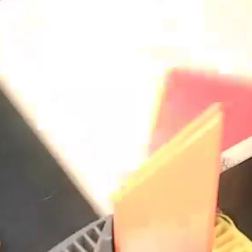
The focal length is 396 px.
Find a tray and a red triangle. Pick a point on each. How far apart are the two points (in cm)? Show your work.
Tray: at (123, 50), depth ≈ 17.1 cm
Red triangle: at (241, 106), depth ≈ 18.2 cm
Offset across the image ≈ 5.8 cm
Depth offset = 18.2 − 17.1 = 1.1 cm
Distance = √(offset across the image² + depth offset²) = √(5.8² + 1.1²) = 5.9 cm
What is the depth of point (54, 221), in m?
0.220
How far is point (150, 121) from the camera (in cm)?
18.7
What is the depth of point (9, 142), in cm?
19.8
